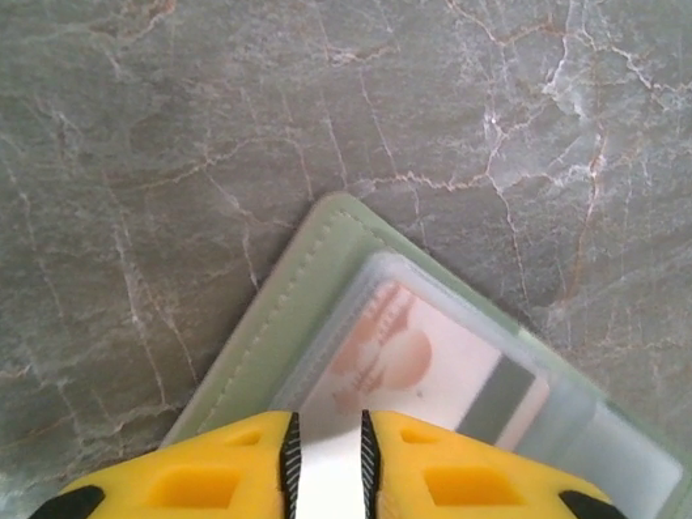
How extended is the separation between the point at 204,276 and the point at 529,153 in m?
0.075

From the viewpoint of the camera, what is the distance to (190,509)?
5.9cm

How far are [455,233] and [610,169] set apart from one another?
0.154 feet

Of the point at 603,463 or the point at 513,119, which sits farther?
the point at 603,463

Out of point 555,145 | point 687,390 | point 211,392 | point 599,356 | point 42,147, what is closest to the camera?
point 42,147

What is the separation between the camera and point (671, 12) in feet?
0.408

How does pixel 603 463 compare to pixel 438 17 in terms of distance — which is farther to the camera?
pixel 603 463

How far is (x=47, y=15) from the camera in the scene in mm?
72

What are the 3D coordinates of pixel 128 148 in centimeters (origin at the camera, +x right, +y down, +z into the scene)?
(-3.5, -1.8, 8.1)

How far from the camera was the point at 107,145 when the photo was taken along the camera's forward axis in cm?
7.9

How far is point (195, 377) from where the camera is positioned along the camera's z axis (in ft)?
0.311

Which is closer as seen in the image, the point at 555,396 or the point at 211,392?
the point at 211,392

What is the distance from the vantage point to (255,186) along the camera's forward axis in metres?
0.091

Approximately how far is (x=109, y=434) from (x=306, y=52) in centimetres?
7.7

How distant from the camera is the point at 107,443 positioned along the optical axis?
9.1cm

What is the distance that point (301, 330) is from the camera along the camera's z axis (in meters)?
0.100

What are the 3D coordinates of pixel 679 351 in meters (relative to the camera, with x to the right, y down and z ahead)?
(0.099, 0.027, 0.157)

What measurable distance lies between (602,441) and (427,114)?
0.109m

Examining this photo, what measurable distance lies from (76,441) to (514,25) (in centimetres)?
11.6

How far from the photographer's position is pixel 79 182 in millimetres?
79

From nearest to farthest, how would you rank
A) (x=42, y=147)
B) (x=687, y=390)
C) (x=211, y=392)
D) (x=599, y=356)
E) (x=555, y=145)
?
(x=42, y=147)
(x=211, y=392)
(x=555, y=145)
(x=599, y=356)
(x=687, y=390)

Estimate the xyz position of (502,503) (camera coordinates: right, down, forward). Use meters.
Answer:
(0.020, 0.031, 0.067)

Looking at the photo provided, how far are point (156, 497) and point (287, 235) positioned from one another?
0.049 metres
